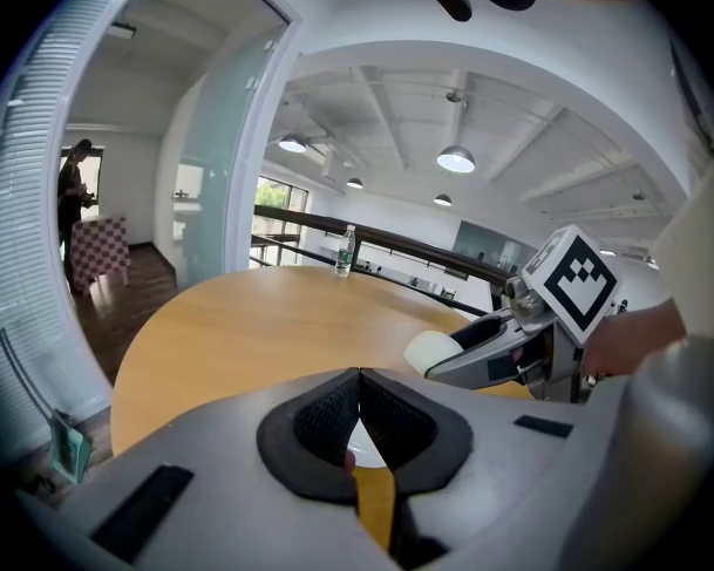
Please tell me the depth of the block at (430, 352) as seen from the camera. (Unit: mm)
165 millimeters

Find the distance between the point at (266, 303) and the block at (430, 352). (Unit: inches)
16.6 inches

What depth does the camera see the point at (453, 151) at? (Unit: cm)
172.2 centimeters

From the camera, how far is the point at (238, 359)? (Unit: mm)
259 millimeters

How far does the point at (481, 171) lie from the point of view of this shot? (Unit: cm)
406.8 centimeters

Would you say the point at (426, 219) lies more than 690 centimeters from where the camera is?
No

